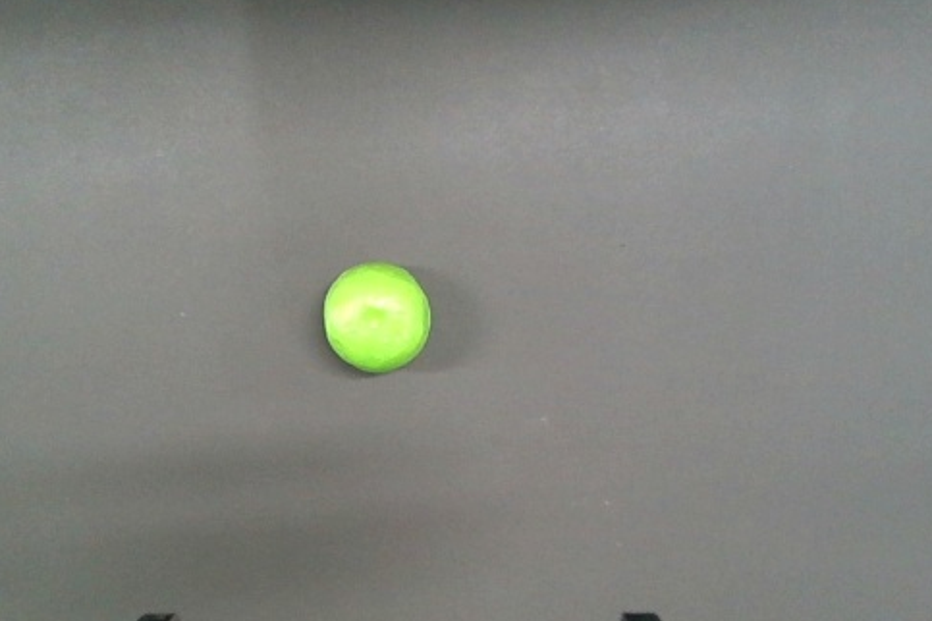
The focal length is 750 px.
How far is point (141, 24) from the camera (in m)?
0.531
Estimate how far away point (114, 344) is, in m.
0.578
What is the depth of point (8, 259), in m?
0.565
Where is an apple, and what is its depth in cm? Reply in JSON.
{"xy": [377, 317], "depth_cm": 50.0}
